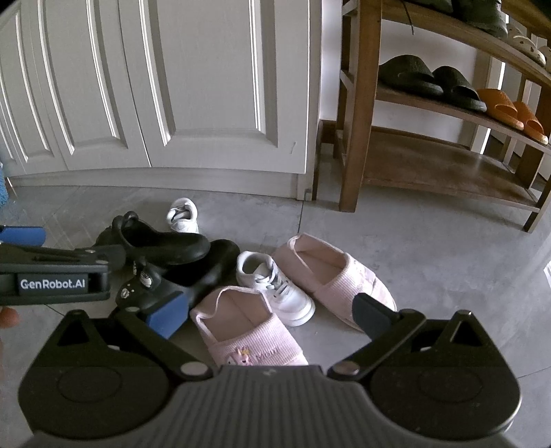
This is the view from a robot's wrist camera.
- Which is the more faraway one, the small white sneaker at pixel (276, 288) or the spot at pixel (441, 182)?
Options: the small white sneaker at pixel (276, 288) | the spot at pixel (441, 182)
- the spot at pixel (441, 182)
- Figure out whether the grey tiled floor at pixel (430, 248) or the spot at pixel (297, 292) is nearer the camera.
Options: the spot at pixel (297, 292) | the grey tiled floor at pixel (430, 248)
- the spot at pixel (297, 292)
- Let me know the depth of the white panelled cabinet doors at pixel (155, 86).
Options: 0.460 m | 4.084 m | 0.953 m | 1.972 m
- 0.460 m
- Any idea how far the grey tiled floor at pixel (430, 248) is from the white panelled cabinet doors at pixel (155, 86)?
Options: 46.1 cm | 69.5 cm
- 69.5 cm
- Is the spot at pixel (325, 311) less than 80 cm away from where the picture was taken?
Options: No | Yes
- Yes
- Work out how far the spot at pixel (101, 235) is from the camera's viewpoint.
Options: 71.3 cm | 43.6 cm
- 43.6 cm
